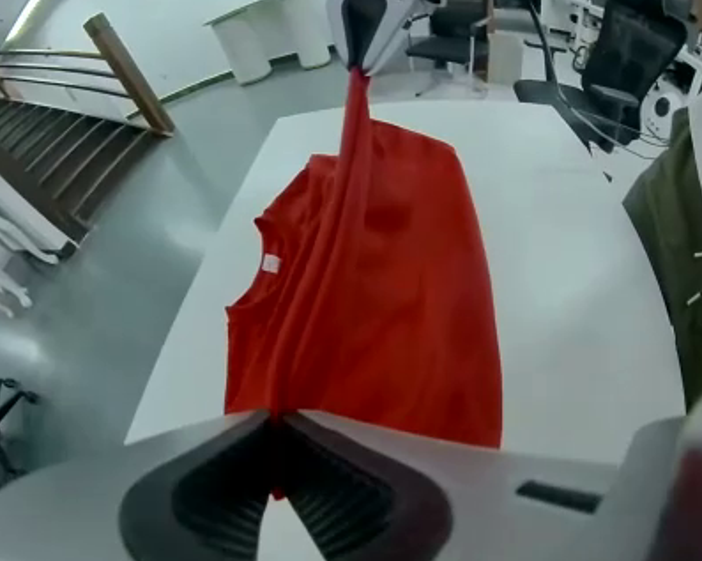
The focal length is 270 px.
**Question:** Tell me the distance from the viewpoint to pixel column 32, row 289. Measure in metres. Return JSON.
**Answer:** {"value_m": 1.085}

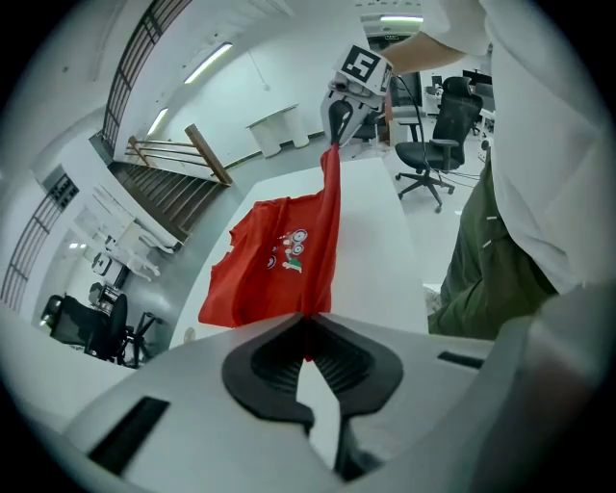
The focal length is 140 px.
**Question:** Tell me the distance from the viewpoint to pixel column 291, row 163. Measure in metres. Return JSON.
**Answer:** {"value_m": 2.168}

